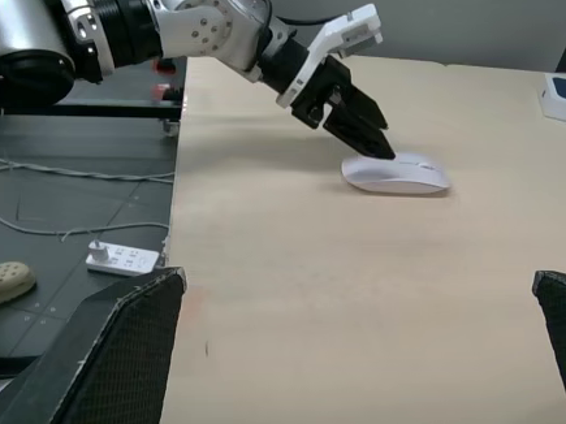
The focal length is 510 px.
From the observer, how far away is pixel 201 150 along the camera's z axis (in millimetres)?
482

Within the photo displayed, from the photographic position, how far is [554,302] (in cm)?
9.3

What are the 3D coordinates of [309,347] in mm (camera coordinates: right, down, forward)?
(17, 87, 320)

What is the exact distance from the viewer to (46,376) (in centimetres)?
6.4

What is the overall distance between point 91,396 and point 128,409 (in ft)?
0.035

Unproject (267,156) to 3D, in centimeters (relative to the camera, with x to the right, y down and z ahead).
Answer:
(-1.4, -5.2, 48.8)

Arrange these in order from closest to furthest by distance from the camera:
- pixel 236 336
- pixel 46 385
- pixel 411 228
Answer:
pixel 46 385 < pixel 236 336 < pixel 411 228

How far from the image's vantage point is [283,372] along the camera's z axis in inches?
11.91

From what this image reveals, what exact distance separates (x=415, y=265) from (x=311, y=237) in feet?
0.281

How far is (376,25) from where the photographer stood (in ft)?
1.524

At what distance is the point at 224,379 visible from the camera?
295mm

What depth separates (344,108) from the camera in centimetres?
47.9

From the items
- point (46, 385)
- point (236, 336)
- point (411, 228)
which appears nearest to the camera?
point (46, 385)

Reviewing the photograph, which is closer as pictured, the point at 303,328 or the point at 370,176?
the point at 303,328

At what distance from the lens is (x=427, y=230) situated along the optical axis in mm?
433

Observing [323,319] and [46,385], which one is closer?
[46,385]

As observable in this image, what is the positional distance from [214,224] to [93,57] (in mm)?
163

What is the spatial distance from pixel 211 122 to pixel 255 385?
0.999ft

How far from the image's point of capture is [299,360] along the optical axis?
12.24 inches

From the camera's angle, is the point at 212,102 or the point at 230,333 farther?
the point at 212,102

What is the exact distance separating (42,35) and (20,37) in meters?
0.015

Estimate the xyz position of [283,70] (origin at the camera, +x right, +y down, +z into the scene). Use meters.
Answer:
(0.000, -0.128, 0.474)

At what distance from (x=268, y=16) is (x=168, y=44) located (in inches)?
3.71
